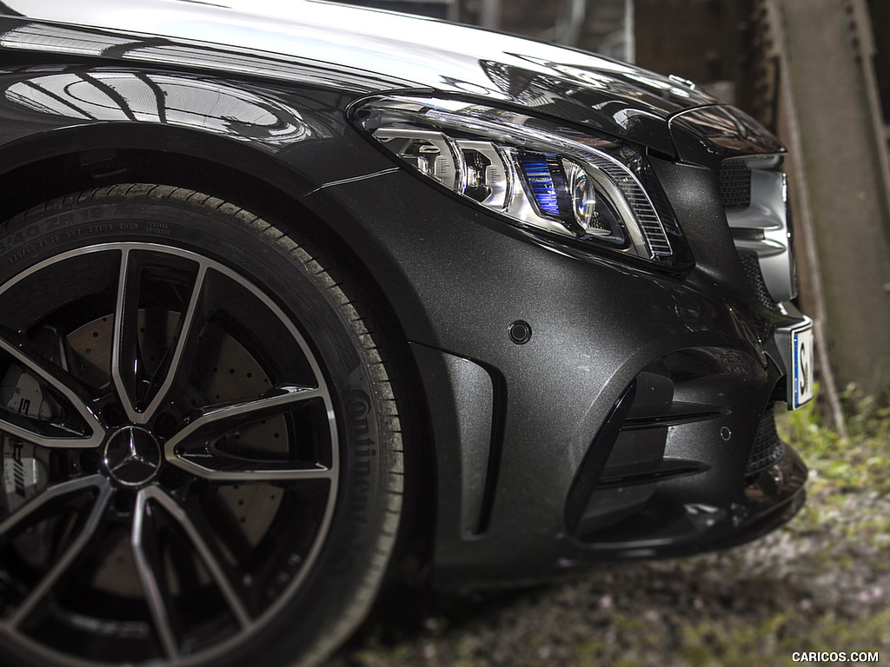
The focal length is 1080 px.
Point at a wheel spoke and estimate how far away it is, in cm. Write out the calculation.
Pixel: (127, 335)
Opposite edges: (127, 248), (127, 417)
Apparent size = 417 − 248 = 169 px
Real size ≈ 21.0 cm
Distance from the camera = focal length × real size / apparent size = 1080 × 21.0 / 169 = 134.2 cm
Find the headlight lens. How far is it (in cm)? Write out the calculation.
Pixel: (534, 175)
Opposite edges: (361, 105), (680, 235)
Apparent size = √((680 − 361)² + (235 − 105)²) = 344 px
Real size ≈ 41.8 cm
Distance from the camera = focal length × real size / apparent size = 1080 × 41.8 / 344 = 131.2 cm
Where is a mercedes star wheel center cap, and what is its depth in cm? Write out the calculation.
Pixel: (133, 456)
Opposite edges: (131, 426), (133, 485)
Apparent size = √((133 − 131)² + (485 − 426)²) = 59 px
Real size ≈ 7.4 cm
Distance from the camera = focal length × real size / apparent size = 1080 × 7.4 / 59 = 135.5 cm
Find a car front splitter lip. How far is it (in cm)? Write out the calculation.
Pixel: (704, 520)
Opposite edges: (561, 568), (804, 485)
Apparent size = √((804 − 561)² + (568 − 485)²) = 257 px
Real size ≈ 32.2 cm
Distance from the camera = focal length × real size / apparent size = 1080 × 32.2 / 257 = 135.3 cm
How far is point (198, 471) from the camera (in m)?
1.335
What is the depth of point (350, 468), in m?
1.329
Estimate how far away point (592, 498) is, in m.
1.335
